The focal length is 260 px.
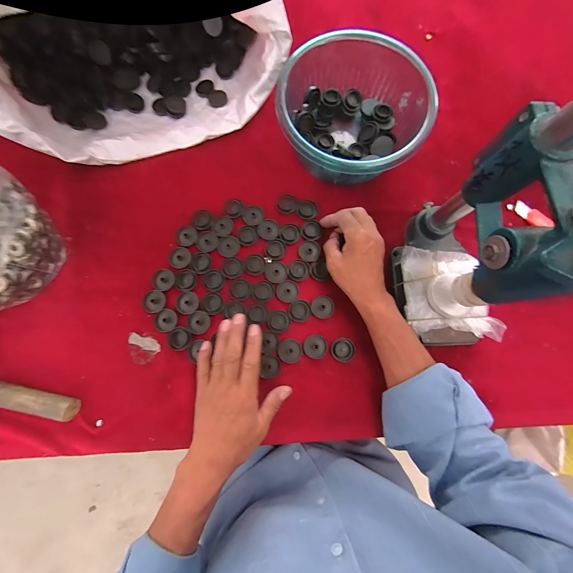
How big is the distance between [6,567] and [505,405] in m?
1.688

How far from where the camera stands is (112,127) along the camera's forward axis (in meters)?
0.428

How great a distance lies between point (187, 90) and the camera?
1.455 feet

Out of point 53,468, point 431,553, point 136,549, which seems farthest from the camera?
point 53,468

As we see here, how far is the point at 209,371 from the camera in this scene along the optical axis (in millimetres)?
326

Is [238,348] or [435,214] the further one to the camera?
[435,214]

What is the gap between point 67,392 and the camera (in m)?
0.356

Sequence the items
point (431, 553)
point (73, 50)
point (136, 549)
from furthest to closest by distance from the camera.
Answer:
1. point (73, 50)
2. point (136, 549)
3. point (431, 553)

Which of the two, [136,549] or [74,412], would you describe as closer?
[136,549]

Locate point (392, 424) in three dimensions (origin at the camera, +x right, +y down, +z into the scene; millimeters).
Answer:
(133, 172, 321)

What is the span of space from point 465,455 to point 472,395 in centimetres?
7.1

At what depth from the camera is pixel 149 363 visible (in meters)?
0.366

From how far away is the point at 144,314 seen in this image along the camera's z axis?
1.239 ft

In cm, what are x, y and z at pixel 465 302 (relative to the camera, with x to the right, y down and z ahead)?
(20.2, 1.8, 28.9)

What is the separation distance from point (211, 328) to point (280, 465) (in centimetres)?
23.7

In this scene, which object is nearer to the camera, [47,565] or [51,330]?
[51,330]

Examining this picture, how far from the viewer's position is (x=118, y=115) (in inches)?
17.16

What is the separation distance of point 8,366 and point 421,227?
24.27 inches

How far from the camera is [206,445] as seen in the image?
0.296m

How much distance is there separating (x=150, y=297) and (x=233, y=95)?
36.4 centimetres

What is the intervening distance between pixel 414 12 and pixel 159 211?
1.984ft

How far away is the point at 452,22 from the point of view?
1.560 feet

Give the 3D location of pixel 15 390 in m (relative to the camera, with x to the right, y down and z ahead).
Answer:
(-0.352, 0.134, 0.333)
